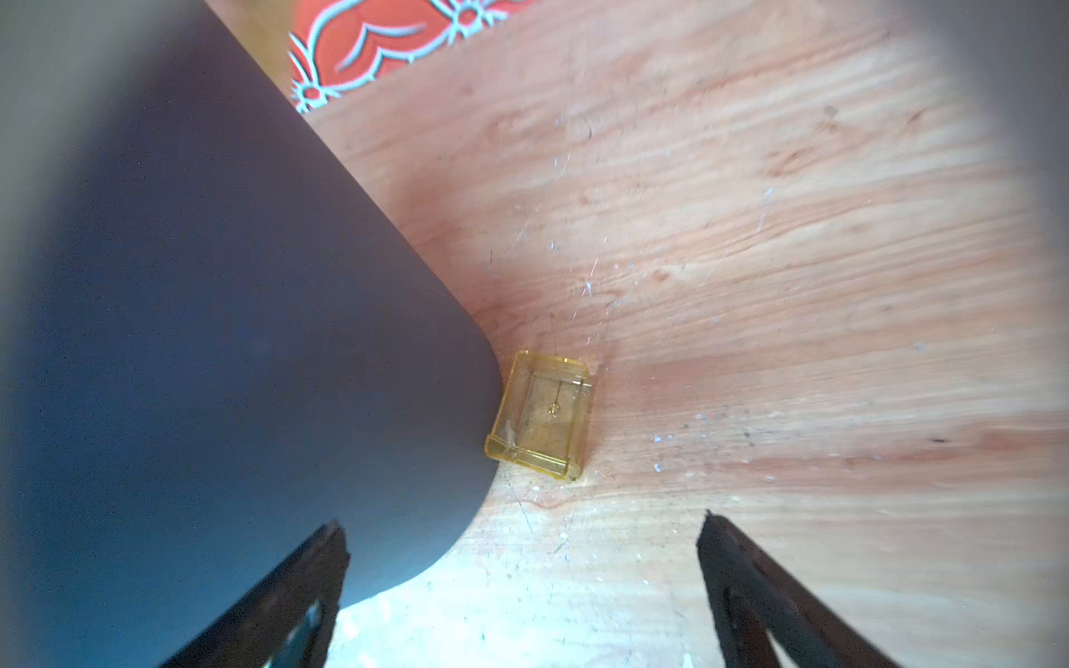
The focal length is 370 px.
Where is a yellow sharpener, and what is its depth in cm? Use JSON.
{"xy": [540, 425], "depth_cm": 23.3}
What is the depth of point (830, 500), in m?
0.175
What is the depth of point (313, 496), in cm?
11.4
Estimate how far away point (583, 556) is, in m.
0.200
